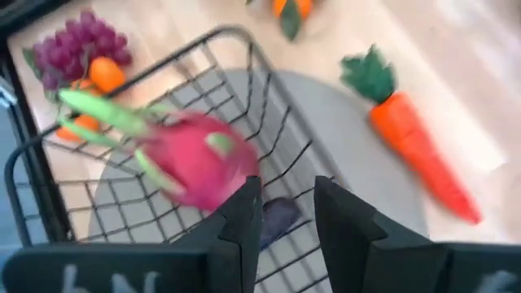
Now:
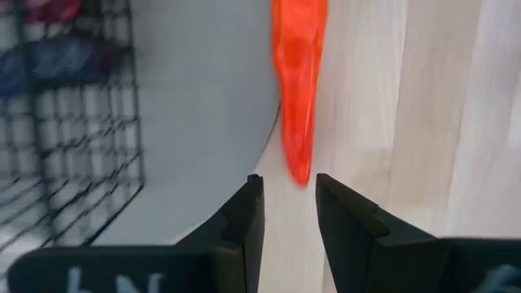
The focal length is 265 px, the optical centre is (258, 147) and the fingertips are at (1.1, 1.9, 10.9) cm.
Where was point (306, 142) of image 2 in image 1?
[449, 182]
